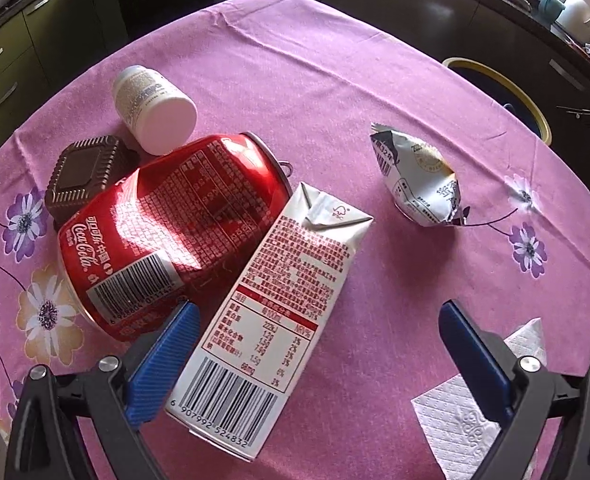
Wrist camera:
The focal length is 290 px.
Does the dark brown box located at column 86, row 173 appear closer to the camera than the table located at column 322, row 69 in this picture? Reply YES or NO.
YES.
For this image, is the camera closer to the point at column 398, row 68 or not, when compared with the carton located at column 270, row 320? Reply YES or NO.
NO.
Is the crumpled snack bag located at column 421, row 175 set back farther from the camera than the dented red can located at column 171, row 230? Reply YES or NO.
YES.
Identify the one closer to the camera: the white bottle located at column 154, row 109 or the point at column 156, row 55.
white bottle located at column 154, row 109
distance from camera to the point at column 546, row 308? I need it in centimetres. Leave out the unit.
15.8
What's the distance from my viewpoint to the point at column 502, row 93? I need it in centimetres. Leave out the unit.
41.0
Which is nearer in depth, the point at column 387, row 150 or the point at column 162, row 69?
point at column 387, row 150
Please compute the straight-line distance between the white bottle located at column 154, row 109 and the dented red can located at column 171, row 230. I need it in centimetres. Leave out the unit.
9.7
